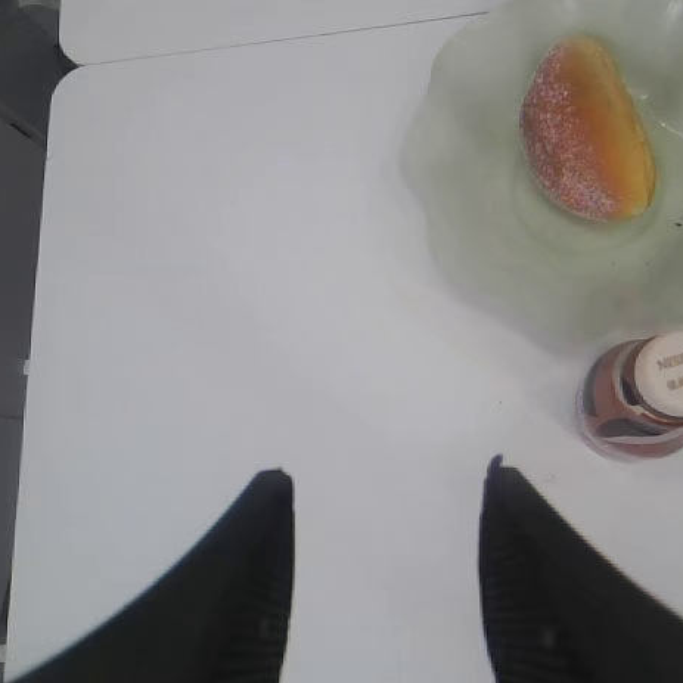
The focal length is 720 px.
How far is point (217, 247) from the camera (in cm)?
50.1
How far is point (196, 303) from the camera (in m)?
0.49
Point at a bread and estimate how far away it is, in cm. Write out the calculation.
Location: (586, 146)
Edges: (551, 51), (614, 221)
Apparent span = sqrt((614 - 551)^2 + (221 - 51)^2) = 181 px
Physical span: about 10.8 cm
Depth = focal length * physical span / apparent span = 720 * 10.8 / 181 = 43.0 cm
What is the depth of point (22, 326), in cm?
116.3
